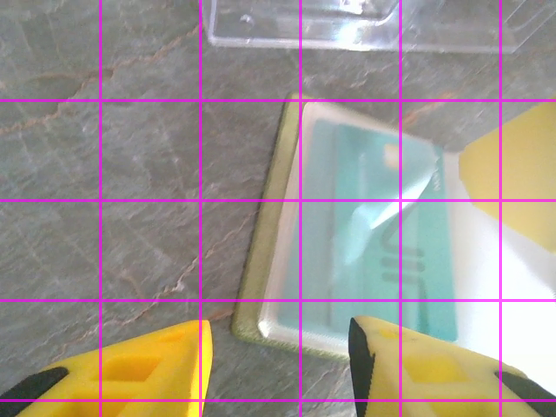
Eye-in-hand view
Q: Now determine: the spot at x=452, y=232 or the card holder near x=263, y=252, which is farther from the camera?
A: The spot at x=452, y=232, it's more distant.
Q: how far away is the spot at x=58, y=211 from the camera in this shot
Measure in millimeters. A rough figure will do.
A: Maybe 114 millimeters.
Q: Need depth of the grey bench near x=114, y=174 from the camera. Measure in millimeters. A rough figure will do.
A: Close to 123 millimeters.
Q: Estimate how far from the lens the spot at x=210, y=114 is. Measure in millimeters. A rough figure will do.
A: Roughly 141 millimeters from the viewpoint.
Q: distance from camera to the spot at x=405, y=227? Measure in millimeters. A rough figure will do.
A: The depth is 141 millimeters.
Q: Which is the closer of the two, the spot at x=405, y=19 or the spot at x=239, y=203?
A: It's the spot at x=239, y=203.
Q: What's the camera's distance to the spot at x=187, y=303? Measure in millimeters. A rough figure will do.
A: Roughly 118 millimeters from the viewpoint.
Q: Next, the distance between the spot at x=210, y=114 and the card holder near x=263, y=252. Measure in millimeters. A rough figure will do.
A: It comes to 61 millimeters.
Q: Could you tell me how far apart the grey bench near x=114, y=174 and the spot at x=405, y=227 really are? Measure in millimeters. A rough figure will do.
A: Roughly 115 millimeters.
